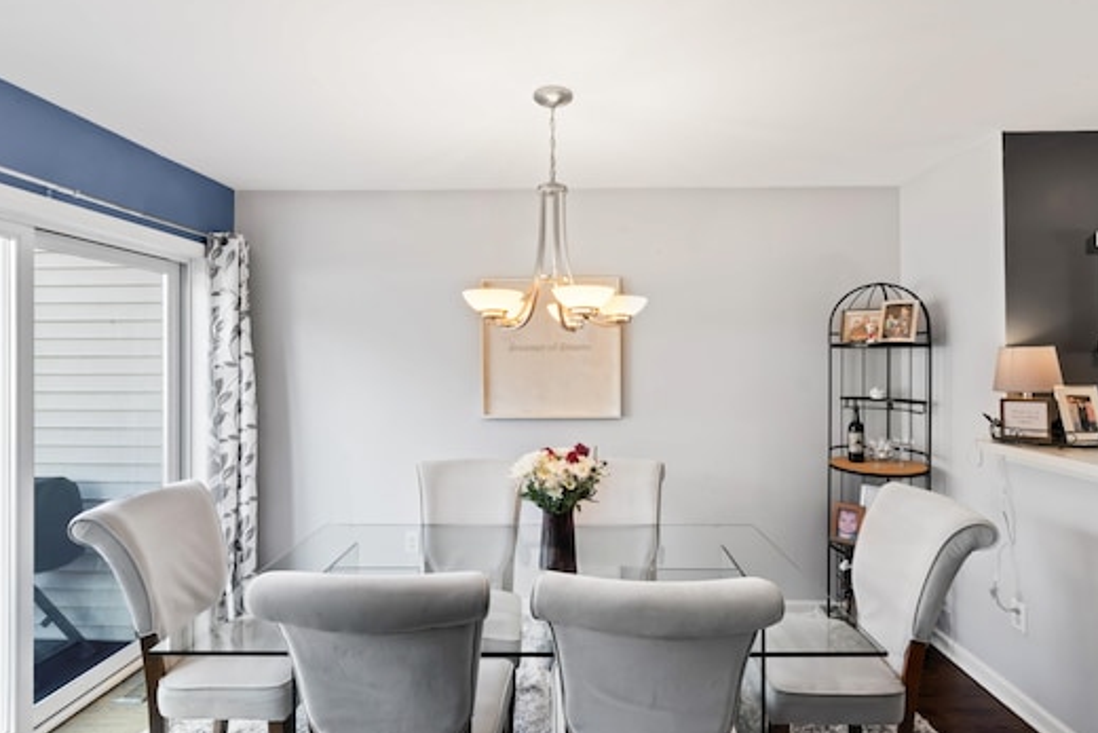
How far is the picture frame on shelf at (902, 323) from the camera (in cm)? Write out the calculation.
Edge pixels: (900, 299), (900, 342)
Physical span ≈ 21.6 cm
Apparent span = 342 - 299 = 43 px
Focal length ≈ 580 px
Depth = focal length × physical span / apparent span = 580 × 21.6 / 43 = 291.3 cm
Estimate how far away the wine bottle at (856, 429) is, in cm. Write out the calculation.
Edge pixels: (856, 404), (856, 462)
Physical span ≈ 30.8 cm
Apparent span = 462 - 404 = 58 px
Depth = focal length × physical span / apparent span = 580 × 30.8 / 58 = 308.0 cm
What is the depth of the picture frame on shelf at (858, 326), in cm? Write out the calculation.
Edge pixels: (840, 326), (880, 326)
Physical span ≈ 21.4 cm
Apparent span = 880 - 840 = 40 px
Depth = focal length × physical span / apparent span = 580 × 21.4 / 40 = 310.3 cm
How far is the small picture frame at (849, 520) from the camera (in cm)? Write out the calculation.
Edge pixels: (847, 501), (847, 544)
Physical span ≈ 22.9 cm
Apparent span = 544 - 501 = 43 px
Depth = focal length × physical span / apparent span = 580 × 22.9 / 43 = 308.9 cm
